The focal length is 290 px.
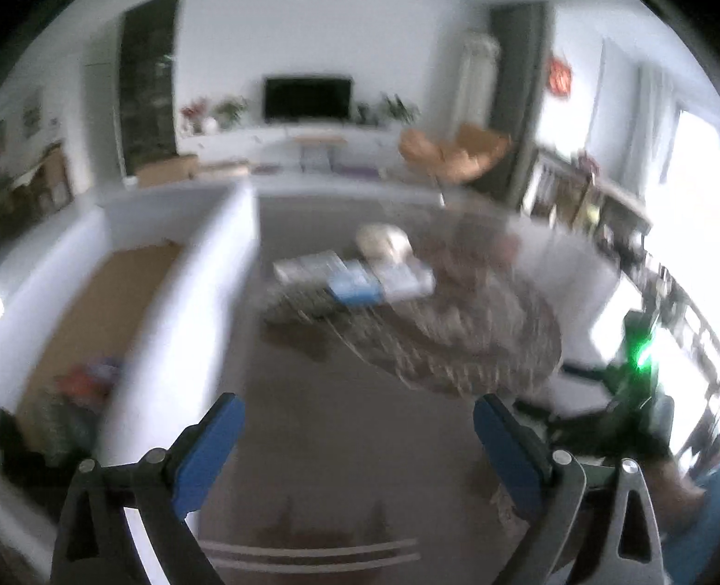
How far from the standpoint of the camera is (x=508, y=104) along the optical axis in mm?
2050

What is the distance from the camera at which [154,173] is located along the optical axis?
210.7 cm

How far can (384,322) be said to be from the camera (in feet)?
1.072

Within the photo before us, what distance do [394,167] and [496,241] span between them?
7.183 ft

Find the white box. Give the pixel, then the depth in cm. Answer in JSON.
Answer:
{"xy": [187, 291], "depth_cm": 19.6}

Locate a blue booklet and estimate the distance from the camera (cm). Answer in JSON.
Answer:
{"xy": [358, 277], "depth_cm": 34.4}

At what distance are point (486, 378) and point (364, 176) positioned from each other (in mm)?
2399

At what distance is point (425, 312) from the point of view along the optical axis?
347 mm

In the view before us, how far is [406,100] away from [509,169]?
4.094 feet

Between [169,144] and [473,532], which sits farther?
[169,144]

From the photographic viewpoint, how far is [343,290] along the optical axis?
1.048 feet

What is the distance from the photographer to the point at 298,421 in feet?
0.730

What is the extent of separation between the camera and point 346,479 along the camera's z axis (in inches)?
7.38

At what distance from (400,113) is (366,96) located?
1.303 feet

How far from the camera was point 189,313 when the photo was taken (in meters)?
0.198

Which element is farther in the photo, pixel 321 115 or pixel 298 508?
pixel 321 115

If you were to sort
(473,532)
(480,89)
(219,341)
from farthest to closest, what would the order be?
1. (480,89)
2. (219,341)
3. (473,532)

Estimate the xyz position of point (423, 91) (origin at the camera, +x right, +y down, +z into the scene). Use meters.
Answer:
(0.663, -2.125, 2.403)

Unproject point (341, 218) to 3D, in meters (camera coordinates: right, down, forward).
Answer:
(-0.035, -0.142, 0.533)

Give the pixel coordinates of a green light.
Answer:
[641, 351]
